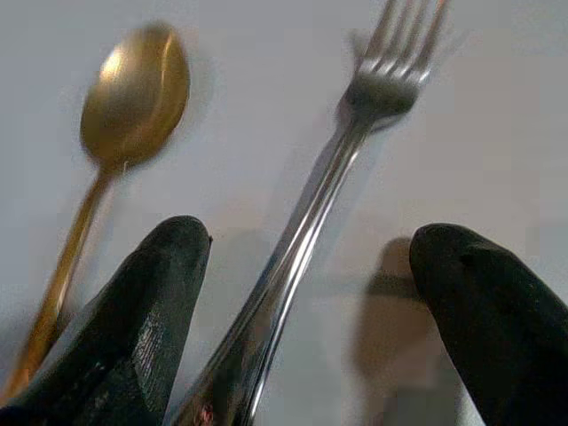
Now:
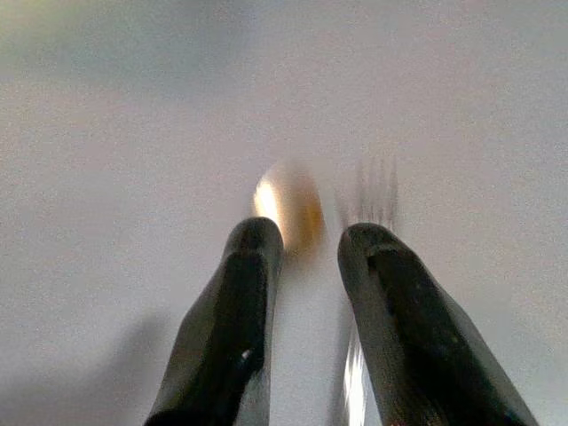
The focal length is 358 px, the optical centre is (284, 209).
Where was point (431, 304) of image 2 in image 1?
on the gripper
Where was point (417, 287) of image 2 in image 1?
on the gripper
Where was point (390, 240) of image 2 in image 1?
on the gripper
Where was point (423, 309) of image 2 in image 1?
on the gripper
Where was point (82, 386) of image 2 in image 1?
out of view
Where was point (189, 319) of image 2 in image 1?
on the gripper
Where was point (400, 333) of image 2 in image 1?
on the gripper
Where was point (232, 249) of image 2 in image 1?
on the gripper
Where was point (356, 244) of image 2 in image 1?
on the gripper
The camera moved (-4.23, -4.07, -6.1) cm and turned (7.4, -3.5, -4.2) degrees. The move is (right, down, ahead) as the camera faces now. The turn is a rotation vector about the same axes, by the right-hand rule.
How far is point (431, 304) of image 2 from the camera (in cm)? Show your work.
Match in image 1: it moves with the camera, so can't triangulate
Estimated depth ≈ 6.4 cm
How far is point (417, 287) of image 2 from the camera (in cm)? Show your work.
Match in image 1: it moves with the camera, so can't triangulate
Estimated depth ≈ 6.8 cm
